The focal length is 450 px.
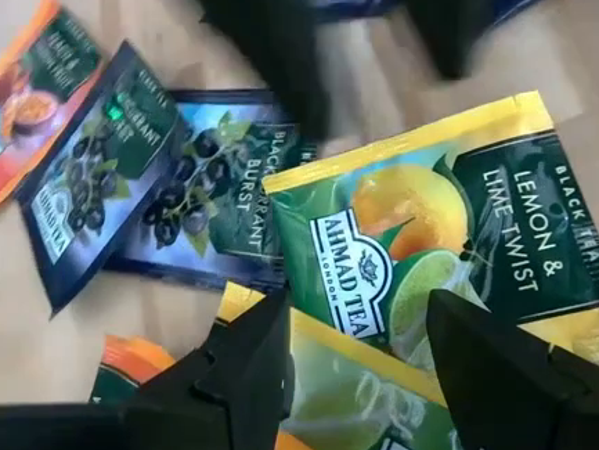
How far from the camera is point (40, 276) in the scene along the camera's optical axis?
0.136 metres

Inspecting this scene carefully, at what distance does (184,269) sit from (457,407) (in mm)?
76

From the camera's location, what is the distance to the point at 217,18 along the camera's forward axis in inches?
2.83

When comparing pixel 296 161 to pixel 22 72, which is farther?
pixel 22 72

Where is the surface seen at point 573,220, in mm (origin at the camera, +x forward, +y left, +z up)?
(94, -60, 1)

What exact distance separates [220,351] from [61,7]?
159mm

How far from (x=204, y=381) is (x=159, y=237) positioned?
7.2 cm

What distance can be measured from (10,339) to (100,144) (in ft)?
0.214

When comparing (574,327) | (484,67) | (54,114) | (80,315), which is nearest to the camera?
(574,327)

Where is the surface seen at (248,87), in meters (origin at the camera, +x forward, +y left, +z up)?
(0.133, 0.015, 0.040)

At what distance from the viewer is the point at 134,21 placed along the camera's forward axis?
158 mm

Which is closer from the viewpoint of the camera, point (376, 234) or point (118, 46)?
point (376, 234)

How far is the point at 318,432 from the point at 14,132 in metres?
0.144

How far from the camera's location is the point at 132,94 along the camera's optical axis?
141 mm

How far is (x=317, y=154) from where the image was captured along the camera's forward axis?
121mm

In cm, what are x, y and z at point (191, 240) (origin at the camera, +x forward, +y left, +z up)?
(12.5, 2.9, -0.4)

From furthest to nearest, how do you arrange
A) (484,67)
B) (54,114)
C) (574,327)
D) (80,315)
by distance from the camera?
(54,114), (80,315), (484,67), (574,327)

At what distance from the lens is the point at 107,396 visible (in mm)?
115

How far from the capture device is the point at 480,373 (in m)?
0.077

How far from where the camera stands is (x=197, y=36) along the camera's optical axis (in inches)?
5.73

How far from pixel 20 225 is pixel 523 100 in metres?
0.154

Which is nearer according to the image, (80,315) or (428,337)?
(428,337)

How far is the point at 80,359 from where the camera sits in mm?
129
